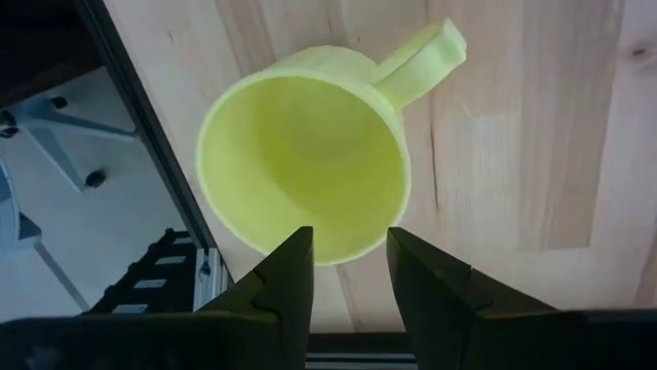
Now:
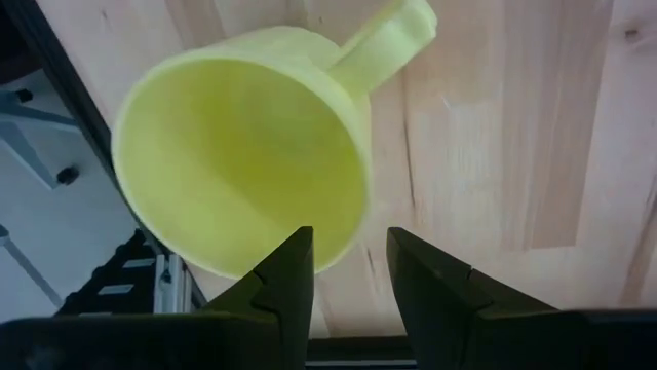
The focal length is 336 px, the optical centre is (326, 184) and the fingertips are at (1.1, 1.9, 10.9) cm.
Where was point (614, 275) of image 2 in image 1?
[628, 277]
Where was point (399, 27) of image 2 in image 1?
[435, 51]
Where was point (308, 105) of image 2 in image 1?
[357, 116]
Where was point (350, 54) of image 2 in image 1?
[394, 73]
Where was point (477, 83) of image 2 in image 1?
[498, 97]
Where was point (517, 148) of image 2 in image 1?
[534, 155]
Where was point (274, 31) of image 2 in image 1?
[320, 49]
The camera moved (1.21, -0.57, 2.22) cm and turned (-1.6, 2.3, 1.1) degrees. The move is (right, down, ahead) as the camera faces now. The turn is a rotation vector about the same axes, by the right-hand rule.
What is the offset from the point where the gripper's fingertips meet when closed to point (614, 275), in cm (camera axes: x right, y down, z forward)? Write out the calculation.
Same point in image 1: (628, 277)
Lens distortion: small
With the camera's turn undone = (628, 277) rotated by (1.6, -2.3, -1.1) degrees = (604, 259)
Parallax in y = 259 - 275 = -16 px
Pixels from centre = 259 - 184 = 75 px
Depth = (focal length * move down - pixels from centre * move ahead) / parallax = (336 * (-0.57) - 75 * 2.22) / (-16) = (-191.52 - 166.5) / (-16) = -358.02 / (-16) = 22.4 cm
Right of the camera: about 19.5 cm
Down from the camera: about 6.2 cm
Offset = (right, down, depth) - fingertips = (19.5, 6.2, 22.4) - (1.1, 1.9, 10.9) = (18.4, 4.3, 11.5) cm
If I closed now, would that point be between the fingertips? no
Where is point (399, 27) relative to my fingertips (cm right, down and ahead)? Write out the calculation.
Same point in image 1: (435, 51)
Lens distortion: small
With the camera's turn undone = (435, 51) rotated by (1.6, -2.3, -1.1) degrees = (419, 40)
Parallax in x = 419 - 399 = 20 px
Pixels from centre = 419 - 326 = 93 px
Depth = (focal length * move right - pixels from centre * move ahead) / parallax = (336 * 1.21 - 93 * 2.22) / 20 = (406.56 - 206.46) / 20 = 200.1 / 20 = 10.0 cm
Right of the camera = (x - centre x) * depth / focal length = (399 - 326) * 10.0 / 336 = 2.2 cm
Down from the camera = (y - centre y) * depth / focal length = (27 - 184) * 10.0 / 336 = -4.7 cm
Offset = (right, down, depth) - fingertips = (2.2, -4.7, 10.0) - (1.1, 1.9, 10.9) = (1.1, -6.6, -0.9) cm
If I closed now, would that point be between the fingertips? no
